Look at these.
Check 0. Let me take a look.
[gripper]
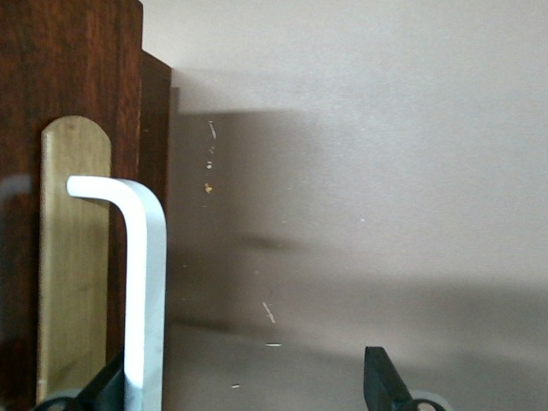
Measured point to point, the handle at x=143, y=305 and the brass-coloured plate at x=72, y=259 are four centimetres apart.
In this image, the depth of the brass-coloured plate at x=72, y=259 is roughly fourteen centimetres.
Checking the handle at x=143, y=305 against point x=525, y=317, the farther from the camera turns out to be point x=525, y=317.
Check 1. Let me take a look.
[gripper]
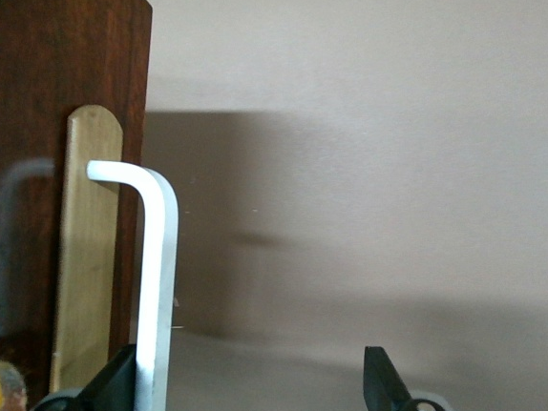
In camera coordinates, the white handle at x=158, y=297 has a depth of thirteen centimetres.
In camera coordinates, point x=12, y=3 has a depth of twelve centimetres.
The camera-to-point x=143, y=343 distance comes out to thirteen centimetres.
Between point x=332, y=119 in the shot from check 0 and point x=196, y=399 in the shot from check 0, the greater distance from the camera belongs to point x=196, y=399 in the shot from check 0.
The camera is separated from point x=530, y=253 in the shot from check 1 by twenty-three centimetres.
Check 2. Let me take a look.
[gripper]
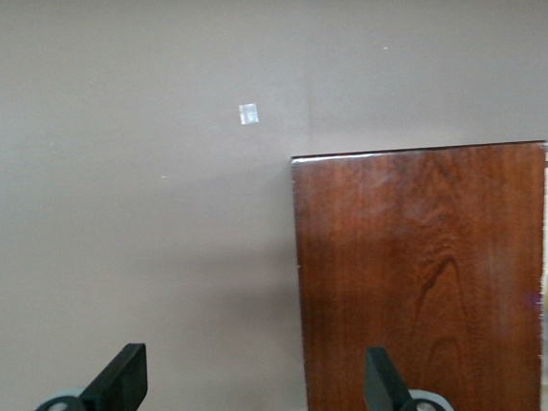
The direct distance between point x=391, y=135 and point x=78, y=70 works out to forty-nine centimetres.
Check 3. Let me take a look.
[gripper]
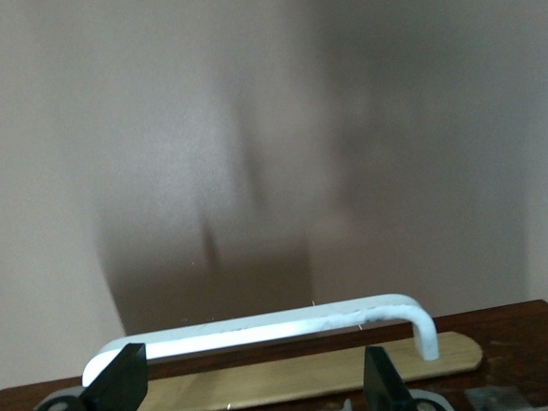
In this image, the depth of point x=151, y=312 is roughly thirty-three centimetres.
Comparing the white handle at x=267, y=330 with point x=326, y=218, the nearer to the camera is the white handle at x=267, y=330.
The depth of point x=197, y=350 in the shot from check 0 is twenty-nine centimetres.
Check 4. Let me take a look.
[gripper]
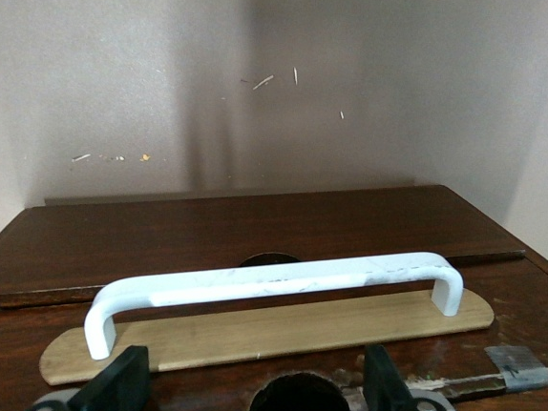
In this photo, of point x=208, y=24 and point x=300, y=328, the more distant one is point x=208, y=24.
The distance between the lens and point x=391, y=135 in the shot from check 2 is fifty-seven centimetres.
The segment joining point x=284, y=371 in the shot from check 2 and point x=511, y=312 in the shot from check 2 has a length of thirty-seven centimetres.
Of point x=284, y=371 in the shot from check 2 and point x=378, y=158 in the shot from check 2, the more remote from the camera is point x=284, y=371 in the shot from check 2.
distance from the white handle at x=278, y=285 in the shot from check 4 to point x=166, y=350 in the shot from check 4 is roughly five centimetres
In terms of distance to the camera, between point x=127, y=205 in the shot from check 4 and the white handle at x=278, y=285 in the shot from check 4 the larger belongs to point x=127, y=205 in the shot from check 4.
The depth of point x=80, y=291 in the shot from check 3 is thirty-two centimetres.
